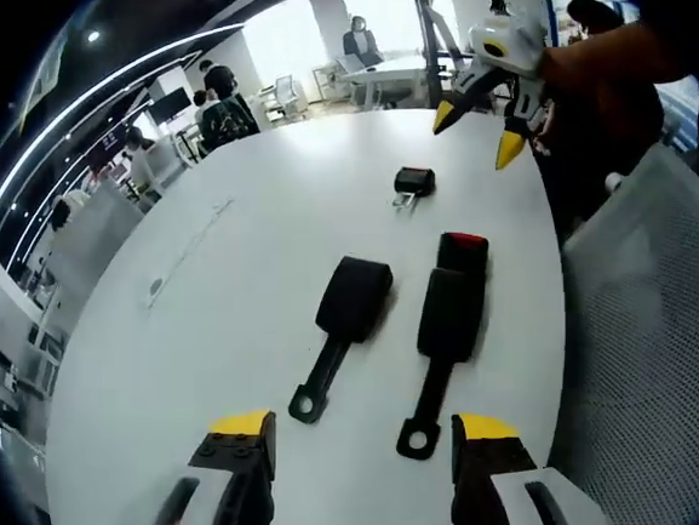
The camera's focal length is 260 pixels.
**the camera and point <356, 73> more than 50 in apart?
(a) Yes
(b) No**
a

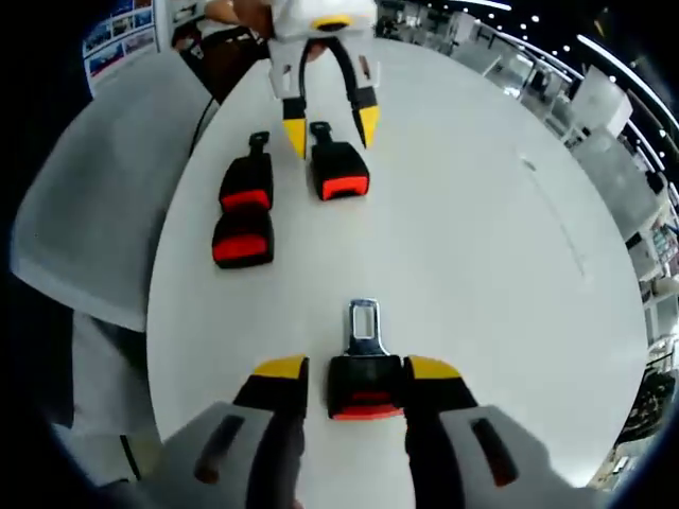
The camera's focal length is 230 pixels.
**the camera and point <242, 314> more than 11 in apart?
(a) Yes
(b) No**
b

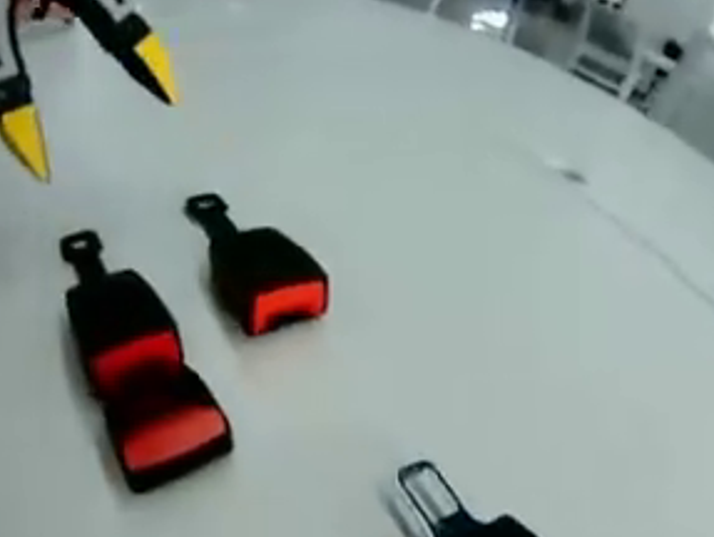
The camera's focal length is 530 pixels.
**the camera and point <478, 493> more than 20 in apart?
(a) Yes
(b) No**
b

